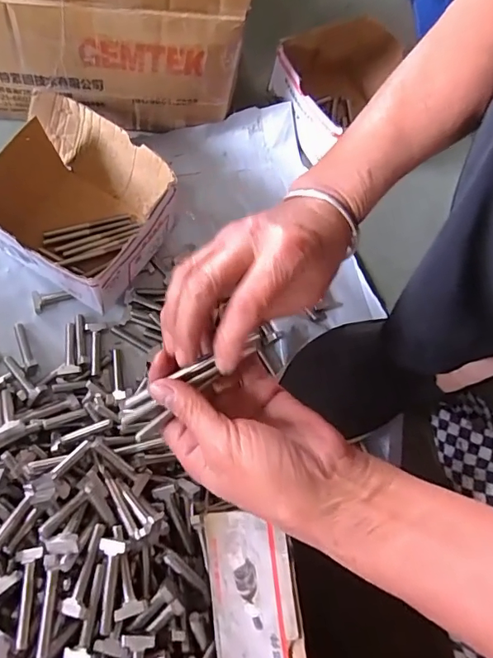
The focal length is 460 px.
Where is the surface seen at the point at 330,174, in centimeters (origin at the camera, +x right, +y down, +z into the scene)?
(5.5, -10.9, 31.0)

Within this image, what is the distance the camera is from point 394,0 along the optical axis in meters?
0.696

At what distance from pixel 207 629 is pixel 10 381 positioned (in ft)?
0.841

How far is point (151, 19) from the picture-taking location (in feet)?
1.234

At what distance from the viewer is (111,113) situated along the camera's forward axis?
48.3cm

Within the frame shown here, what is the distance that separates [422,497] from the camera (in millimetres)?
254

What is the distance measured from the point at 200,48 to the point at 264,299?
0.314 m

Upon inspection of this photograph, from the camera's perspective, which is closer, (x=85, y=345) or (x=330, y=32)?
(x=85, y=345)

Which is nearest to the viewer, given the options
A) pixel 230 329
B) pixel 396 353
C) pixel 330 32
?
pixel 230 329

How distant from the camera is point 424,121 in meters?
0.305

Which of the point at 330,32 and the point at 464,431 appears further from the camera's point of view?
the point at 330,32

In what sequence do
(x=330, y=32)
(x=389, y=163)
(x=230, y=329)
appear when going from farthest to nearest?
(x=330, y=32), (x=389, y=163), (x=230, y=329)

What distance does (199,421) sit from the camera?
0.263 meters

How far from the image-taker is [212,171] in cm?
52.8

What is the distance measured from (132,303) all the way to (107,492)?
0.175 metres

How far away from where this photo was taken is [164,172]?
1.433 ft

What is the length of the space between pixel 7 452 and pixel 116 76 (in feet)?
1.211

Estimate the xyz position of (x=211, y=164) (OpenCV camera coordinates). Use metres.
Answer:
(-0.046, -0.206, 0.535)

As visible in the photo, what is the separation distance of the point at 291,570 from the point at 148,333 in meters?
0.246

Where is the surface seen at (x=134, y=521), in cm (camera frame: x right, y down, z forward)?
(-8.6, 13.4, 35.4)

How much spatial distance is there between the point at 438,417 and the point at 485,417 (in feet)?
0.165

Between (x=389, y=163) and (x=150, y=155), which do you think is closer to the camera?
(x=389, y=163)

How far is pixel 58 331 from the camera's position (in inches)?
17.50
